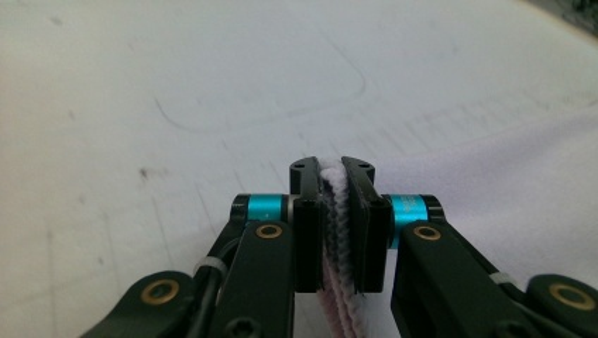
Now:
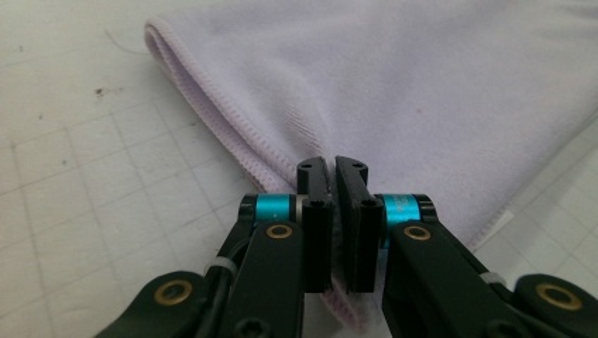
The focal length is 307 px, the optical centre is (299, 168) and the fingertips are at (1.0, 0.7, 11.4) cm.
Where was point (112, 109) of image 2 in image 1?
[155, 194]
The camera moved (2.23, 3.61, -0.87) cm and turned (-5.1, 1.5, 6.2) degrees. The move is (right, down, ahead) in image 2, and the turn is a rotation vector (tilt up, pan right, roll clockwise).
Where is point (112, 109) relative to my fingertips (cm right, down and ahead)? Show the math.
In image 1: (155, 194)
Lens distortion: small
Without the rotation = (155, 194) rotated by (5.1, -1.5, -6.2) degrees = (148, 183)
Disparity in y = 183 - 109 = 74 px
Pixels from centre = 183 - 168 = 15 px
Depth = (focal length · move down - pixels from centre · move ahead) / disparity = (307 · 3.61 - 15 · (-0.87)) / 74 = (1108.27 - (-13.05)) / 74 = 1121.32 / 74 = 15.2 cm
Right of the camera = (x - centre x) · depth / focal length = (112 - 299) · 15.2 / 307 = -9.3 cm
Down from the camera = (y - centre y) · depth / focal length = (109 - 168) · 15.2 / 307 = -2.9 cm
From the fingertips = (right, down, depth) - fingertips = (-9.3, -2.9, 15.2) - (1.0, 0.7, 11.4) = (-10.3, -3.6, 3.8) cm
Between the fingers? no
